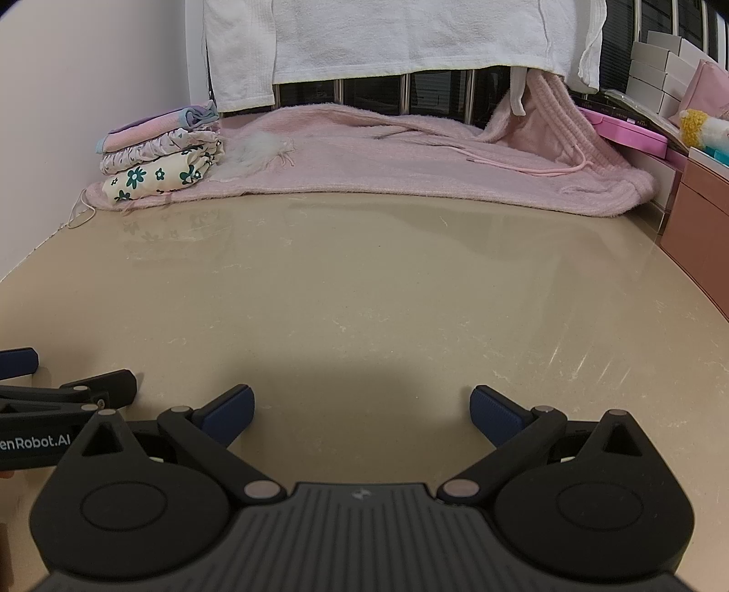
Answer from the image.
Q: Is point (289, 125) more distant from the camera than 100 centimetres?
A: Nope
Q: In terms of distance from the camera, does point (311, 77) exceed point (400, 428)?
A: Yep
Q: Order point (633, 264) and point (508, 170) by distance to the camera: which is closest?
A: point (633, 264)
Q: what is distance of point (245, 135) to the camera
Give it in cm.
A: 48
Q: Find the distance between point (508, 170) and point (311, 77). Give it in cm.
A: 39
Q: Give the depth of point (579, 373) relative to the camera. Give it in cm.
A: 17
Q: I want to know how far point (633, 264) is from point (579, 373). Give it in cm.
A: 21
